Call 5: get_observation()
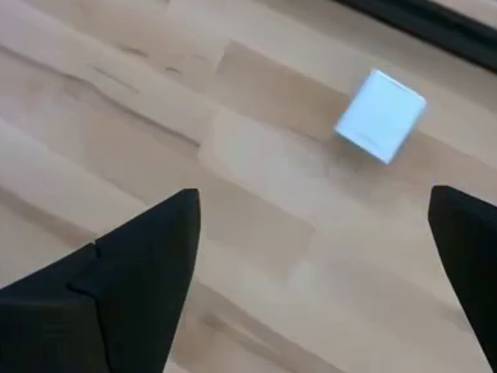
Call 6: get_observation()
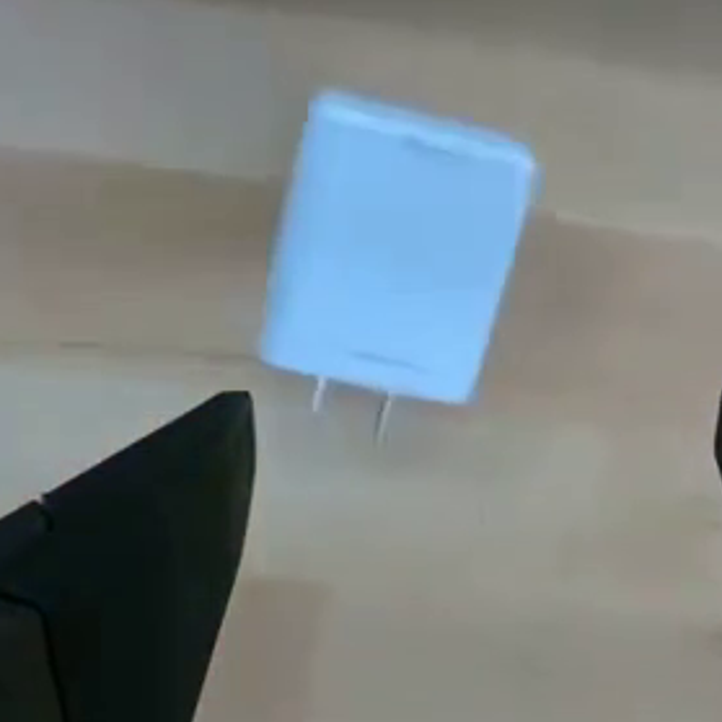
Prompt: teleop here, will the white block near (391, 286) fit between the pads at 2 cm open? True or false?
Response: False

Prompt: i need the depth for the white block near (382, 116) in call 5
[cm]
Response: 24.3 cm

